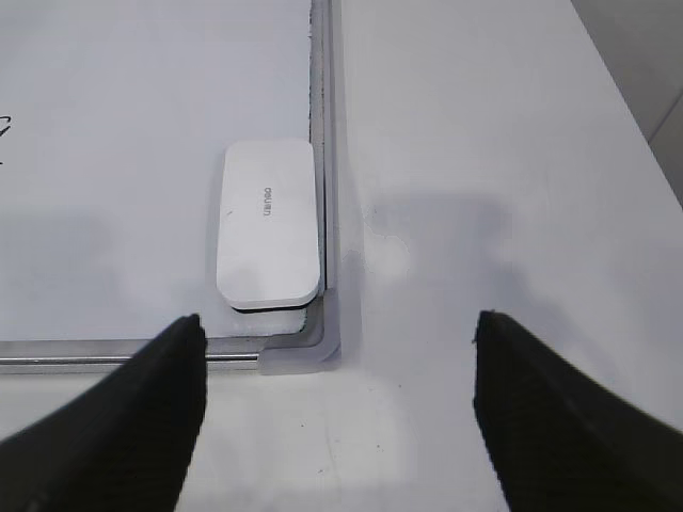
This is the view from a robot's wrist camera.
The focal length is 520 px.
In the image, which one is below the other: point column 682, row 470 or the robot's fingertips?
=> Point column 682, row 470
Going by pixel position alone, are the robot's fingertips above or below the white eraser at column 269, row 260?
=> Below
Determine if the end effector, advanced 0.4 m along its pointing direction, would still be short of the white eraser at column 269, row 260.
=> No
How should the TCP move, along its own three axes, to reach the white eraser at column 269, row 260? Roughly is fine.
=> 0.04 m left / 0.07 m down / 0.18 m forward
